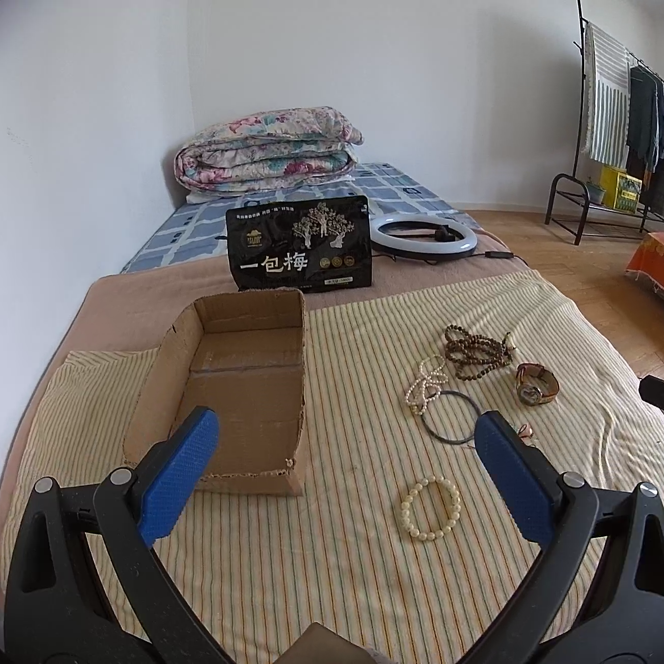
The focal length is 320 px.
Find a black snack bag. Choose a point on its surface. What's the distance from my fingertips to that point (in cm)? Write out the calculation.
Where the fingertips would meet: pixel (342, 404), depth ≈ 13.1 cm
Black snack bag: pixel (306, 245), depth ≈ 50.5 cm
Ahead = object depth - fingertip depth = 50.5 - 13.1 = 37.4 cm
Right of the fingertips ≈ -6.0 cm
Down from the fingertips ≈ -16.1 cm
Total distance = √(ahead² + right² + down²) = √(37.4² + (-6.0)² + (-16.1)²) = 41.2 cm
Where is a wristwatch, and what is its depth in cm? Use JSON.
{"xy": [536, 383], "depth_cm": 34.6}
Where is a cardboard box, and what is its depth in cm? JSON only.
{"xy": [230, 356], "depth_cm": 40.1}
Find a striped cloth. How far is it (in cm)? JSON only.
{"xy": [264, 568], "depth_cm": 20.2}
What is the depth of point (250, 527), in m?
0.233
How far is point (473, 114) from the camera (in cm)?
147.4
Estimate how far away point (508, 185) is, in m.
1.787
